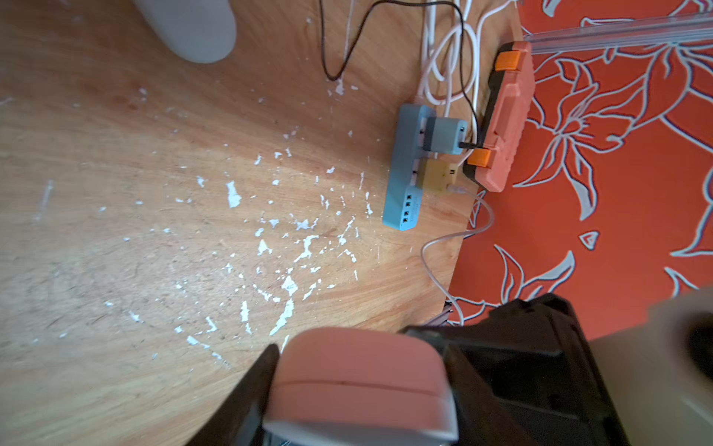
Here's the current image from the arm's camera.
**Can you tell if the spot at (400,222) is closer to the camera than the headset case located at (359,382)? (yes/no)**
no

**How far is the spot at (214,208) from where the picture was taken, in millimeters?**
approx. 191 mm

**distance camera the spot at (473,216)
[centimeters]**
approx. 75.5 cm

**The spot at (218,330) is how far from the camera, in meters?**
approx. 0.218 m

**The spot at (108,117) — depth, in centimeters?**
approx. 13.8 cm

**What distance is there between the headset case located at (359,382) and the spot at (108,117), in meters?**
approx. 0.181 m

